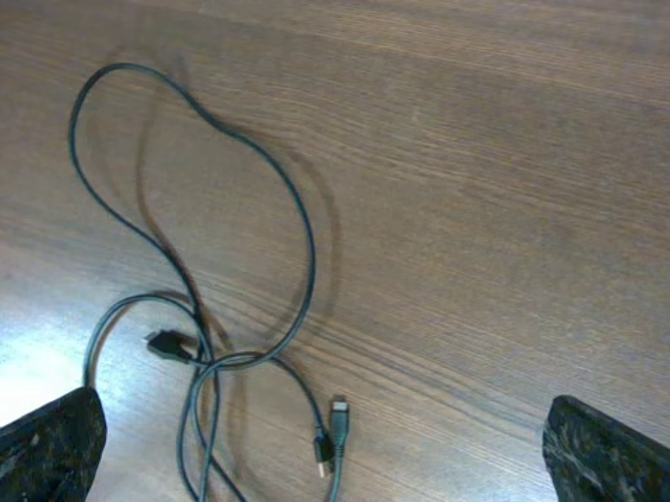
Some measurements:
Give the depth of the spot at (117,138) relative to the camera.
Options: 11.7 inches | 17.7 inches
17.7 inches
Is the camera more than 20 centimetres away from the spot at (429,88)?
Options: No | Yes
Yes
